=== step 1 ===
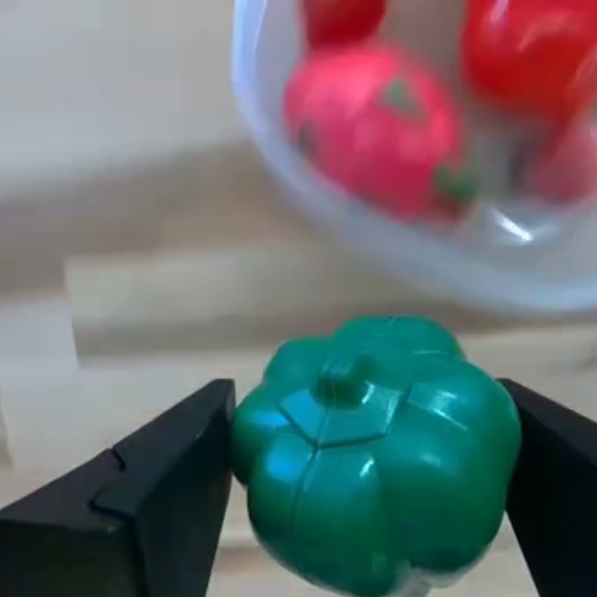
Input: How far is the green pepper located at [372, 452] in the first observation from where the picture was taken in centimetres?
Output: About 8.0 cm.
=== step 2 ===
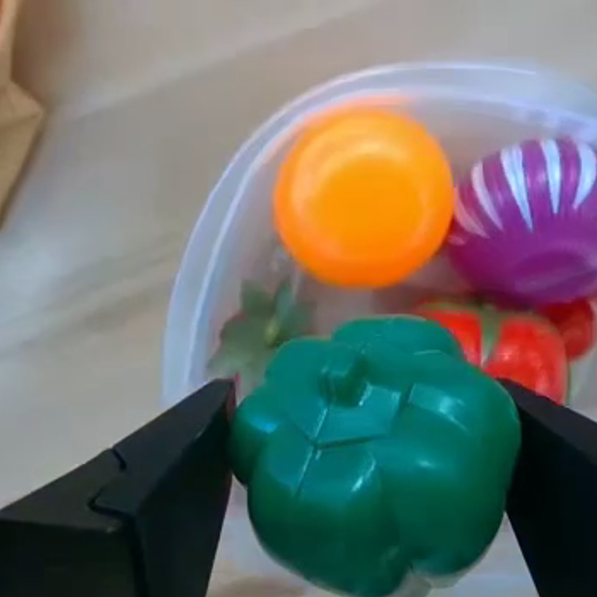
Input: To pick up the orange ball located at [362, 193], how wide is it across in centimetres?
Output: About 5.2 cm.
